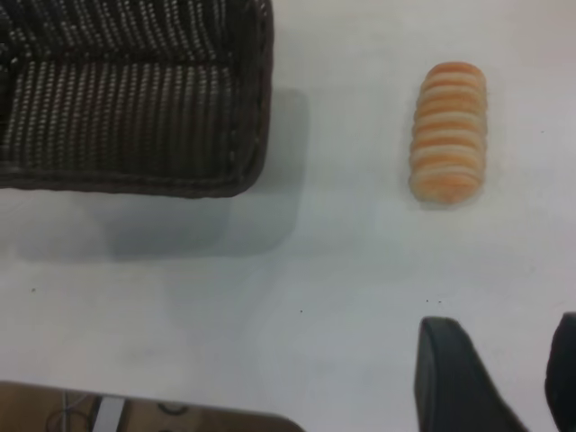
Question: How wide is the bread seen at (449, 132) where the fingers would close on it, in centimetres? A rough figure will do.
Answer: 6cm or so.

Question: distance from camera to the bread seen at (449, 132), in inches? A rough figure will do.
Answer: The bread seen at (449, 132) sits about 19in away.

